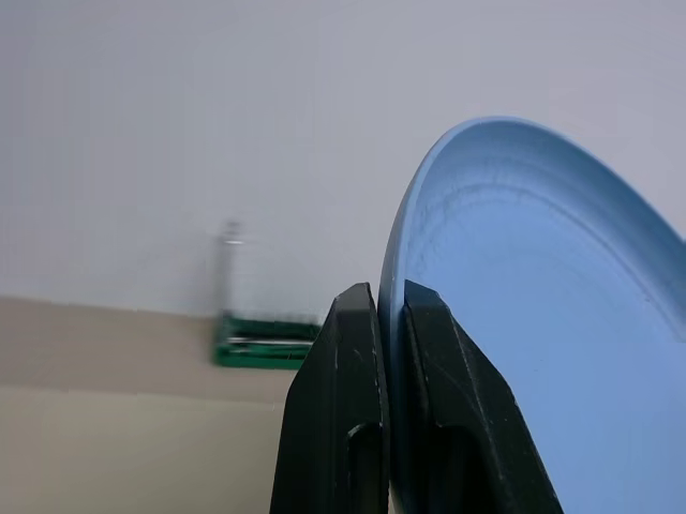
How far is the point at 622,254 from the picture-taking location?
201mm

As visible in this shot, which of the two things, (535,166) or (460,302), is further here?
(535,166)

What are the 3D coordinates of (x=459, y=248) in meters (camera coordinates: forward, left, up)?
(0.145, -0.040, 0.003)

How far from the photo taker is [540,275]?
17.0cm

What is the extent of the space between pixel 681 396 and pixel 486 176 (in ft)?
0.450

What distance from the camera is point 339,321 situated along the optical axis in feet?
0.241

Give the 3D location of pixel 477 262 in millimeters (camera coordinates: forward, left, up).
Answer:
(149, -47, -1)

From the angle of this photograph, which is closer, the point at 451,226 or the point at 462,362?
the point at 462,362

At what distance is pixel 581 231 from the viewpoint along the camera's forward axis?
0.193 meters

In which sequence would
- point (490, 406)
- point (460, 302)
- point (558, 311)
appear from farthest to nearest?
point (558, 311) > point (460, 302) > point (490, 406)

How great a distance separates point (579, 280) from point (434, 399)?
0.151 m

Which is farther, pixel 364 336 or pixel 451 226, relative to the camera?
pixel 451 226

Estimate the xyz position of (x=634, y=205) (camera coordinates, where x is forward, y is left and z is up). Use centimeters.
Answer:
(19.7, -13.7, 2.6)

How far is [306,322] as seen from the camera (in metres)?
0.658

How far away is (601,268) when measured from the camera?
19.5cm

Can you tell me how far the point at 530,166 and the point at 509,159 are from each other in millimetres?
15

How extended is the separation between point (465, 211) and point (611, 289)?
0.097 metres

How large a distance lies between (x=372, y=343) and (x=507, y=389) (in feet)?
0.073

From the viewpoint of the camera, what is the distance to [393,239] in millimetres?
96

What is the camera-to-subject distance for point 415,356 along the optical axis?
69 mm

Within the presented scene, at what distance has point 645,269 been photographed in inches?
7.97

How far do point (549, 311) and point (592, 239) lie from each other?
56mm

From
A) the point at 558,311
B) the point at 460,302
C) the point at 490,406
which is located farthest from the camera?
the point at 558,311
